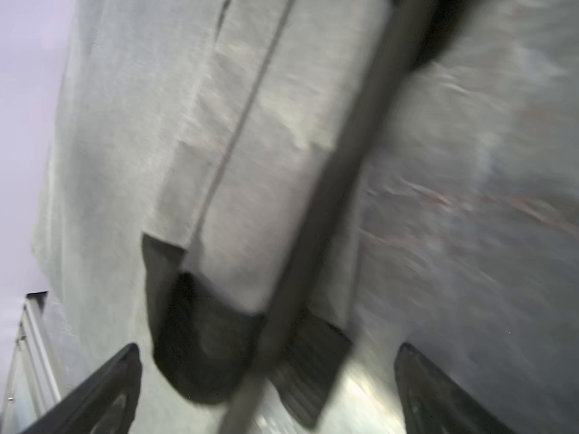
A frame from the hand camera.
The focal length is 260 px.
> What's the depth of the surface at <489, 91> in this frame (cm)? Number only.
9.2
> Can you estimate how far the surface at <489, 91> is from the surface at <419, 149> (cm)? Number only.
2.5
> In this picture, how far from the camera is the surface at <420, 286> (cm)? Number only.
9.8
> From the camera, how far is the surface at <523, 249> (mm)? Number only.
86
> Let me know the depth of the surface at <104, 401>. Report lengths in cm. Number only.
7.0
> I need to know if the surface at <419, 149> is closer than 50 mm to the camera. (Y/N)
N
